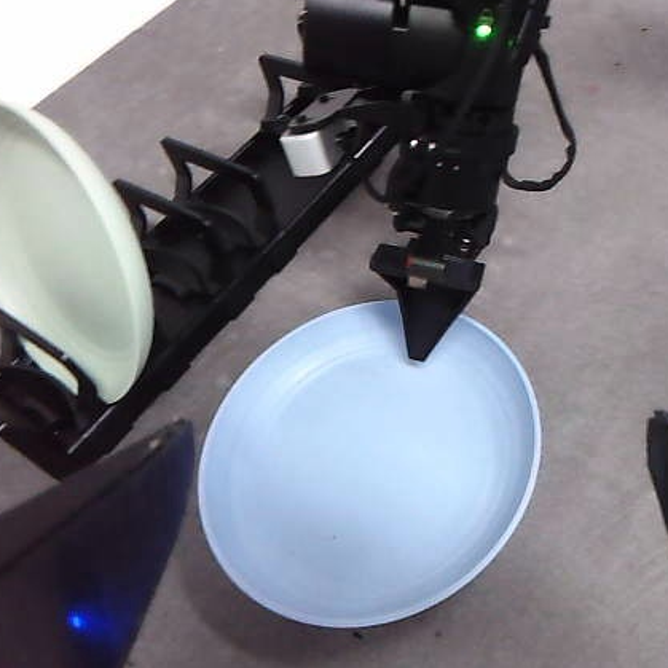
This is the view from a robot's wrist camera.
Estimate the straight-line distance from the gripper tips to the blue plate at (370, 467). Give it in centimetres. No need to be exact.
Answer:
30 cm
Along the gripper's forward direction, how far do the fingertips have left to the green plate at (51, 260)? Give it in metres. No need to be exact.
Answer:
0.35 m
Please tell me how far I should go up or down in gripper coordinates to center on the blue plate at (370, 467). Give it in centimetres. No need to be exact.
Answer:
down 17 cm
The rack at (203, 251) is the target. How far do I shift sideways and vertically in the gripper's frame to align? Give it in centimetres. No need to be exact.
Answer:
left 16 cm, then down 9 cm
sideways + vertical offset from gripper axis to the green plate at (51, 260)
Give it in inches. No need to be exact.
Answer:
left 10 in, then down 3 in
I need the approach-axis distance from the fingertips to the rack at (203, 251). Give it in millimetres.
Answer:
399 mm
